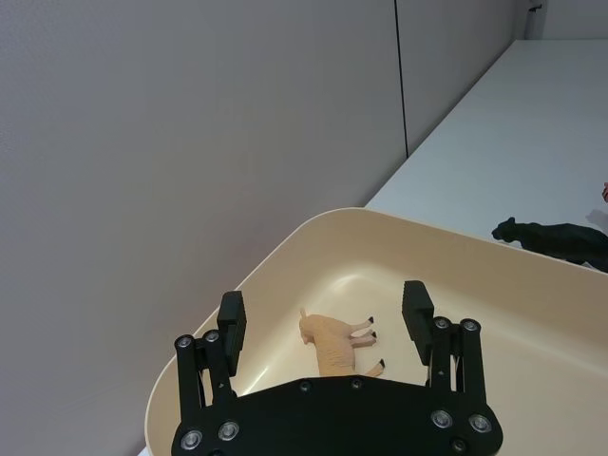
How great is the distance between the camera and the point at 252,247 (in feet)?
1.111

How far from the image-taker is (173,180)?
256 mm

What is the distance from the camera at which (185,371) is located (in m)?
0.142

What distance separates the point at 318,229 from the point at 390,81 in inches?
8.55

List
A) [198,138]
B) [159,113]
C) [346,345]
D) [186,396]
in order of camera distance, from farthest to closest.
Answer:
[346,345], [198,138], [159,113], [186,396]

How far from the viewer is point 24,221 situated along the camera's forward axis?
19.3cm

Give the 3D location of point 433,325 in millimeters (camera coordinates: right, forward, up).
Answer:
(52, 152, -42)

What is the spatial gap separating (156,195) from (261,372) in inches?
6.80

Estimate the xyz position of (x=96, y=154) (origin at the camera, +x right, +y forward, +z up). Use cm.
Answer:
(-11.9, 21.2, 3.9)

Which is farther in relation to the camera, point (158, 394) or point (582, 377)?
point (582, 377)

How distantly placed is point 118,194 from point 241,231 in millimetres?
115

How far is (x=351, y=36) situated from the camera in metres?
0.363

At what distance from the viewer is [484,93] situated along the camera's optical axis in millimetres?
621

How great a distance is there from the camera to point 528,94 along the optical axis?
591 millimetres

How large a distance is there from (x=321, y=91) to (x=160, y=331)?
251mm

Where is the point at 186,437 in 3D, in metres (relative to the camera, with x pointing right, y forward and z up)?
(-0.036, 0.111, -0.065)

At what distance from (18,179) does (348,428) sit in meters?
0.193

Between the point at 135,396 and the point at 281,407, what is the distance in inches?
8.63

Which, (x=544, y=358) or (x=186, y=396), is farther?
(x=544, y=358)

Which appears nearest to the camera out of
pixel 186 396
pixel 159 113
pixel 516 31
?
pixel 186 396

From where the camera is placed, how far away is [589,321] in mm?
258

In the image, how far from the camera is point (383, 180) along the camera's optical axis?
1.637 ft

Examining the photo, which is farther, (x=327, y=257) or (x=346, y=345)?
(x=327, y=257)
